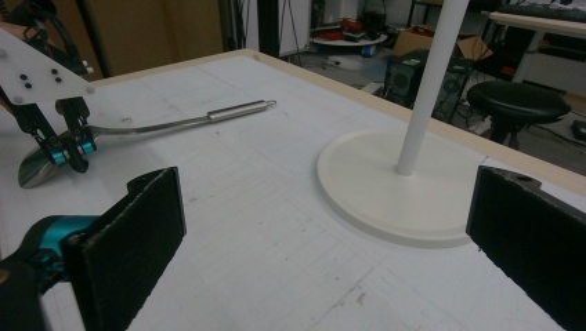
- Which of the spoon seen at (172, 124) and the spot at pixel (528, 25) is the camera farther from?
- The spot at pixel (528, 25)
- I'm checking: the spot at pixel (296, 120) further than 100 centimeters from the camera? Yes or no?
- No
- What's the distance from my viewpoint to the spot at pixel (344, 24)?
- 292.1 centimeters
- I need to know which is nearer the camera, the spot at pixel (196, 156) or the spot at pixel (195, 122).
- The spot at pixel (196, 156)
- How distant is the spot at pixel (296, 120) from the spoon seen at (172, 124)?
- 18.9 centimeters
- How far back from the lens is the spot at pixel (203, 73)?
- 65.3 centimeters
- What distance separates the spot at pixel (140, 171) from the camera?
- 36.8 centimeters
